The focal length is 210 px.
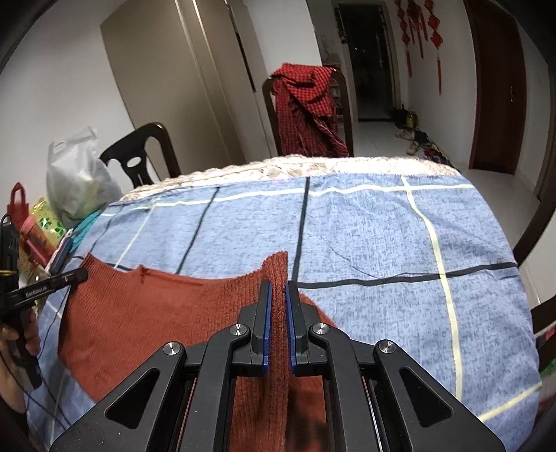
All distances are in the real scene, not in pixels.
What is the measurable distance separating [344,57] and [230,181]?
118.38 inches

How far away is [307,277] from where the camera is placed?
0.219 metres

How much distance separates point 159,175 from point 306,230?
1.178 meters

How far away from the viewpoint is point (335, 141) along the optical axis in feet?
2.969

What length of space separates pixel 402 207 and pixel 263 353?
25.9 cm

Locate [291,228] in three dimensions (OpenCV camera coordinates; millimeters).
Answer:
(19, -6, 273)

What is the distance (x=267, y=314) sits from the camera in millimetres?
90

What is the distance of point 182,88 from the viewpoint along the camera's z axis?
2.484 feet

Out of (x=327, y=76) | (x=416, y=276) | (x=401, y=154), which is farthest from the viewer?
(x=401, y=154)

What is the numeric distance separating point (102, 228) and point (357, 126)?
3.047m

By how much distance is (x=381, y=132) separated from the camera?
7.593ft

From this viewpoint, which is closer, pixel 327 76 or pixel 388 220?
pixel 388 220

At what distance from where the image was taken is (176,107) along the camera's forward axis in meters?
0.833

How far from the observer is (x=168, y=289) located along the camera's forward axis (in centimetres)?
23.6

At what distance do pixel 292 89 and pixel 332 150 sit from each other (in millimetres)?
351

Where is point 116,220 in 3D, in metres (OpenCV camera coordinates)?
(-0.399, -0.032, 0.425)

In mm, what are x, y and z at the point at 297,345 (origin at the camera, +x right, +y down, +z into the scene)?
(8, 42, 72)

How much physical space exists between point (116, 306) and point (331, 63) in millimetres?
3182

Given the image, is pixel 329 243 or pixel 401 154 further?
pixel 401 154

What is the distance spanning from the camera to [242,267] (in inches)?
9.77

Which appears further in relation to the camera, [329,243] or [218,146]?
[218,146]

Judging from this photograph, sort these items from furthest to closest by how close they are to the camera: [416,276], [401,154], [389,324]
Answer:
[401,154] → [416,276] → [389,324]

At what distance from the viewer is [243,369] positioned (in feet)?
0.212
